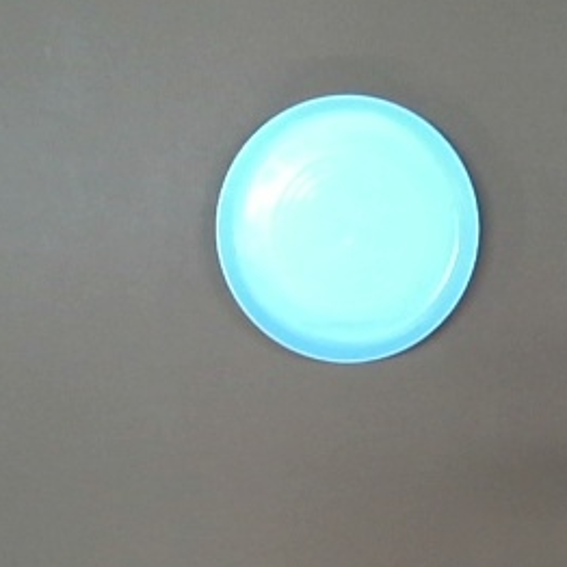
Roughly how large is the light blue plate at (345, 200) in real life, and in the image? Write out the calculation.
Physical size ~ 18.6 cm
Edges: (347, 96), (347, 362)
Apparent size = 362 - 96 = 266 px
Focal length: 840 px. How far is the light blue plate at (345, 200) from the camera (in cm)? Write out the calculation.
Depth = focal length * physical size / apparent size = 840 * 18.6 / 266 = 58.7 cm
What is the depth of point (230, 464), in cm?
64.1
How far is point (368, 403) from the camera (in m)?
0.630
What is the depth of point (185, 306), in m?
0.621
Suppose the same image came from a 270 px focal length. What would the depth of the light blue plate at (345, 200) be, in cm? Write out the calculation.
Depth = focal length * physical size / apparent size = 270 * 18.6 / 266 = 18.9 cm
